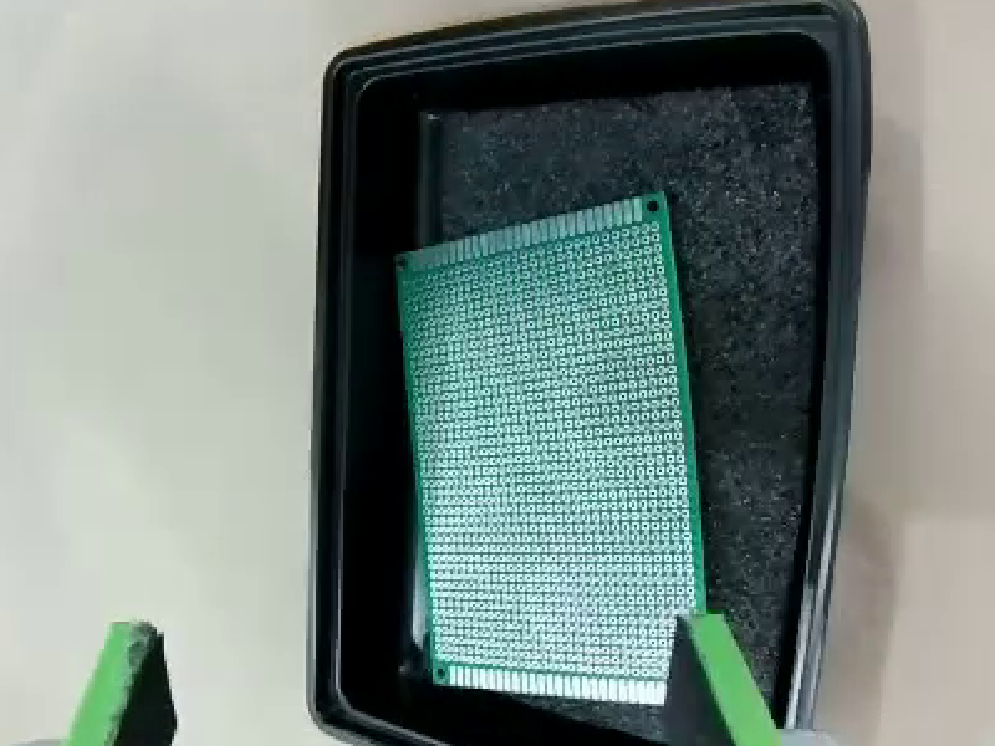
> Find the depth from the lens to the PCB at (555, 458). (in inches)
The camera is 8.5 in from the PCB at (555, 458).
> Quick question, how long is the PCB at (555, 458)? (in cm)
It measures roughly 12.1 cm.
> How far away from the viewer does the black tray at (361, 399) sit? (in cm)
Around 23.5 cm.
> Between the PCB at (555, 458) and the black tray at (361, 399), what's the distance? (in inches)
That's roughly 2.1 in.
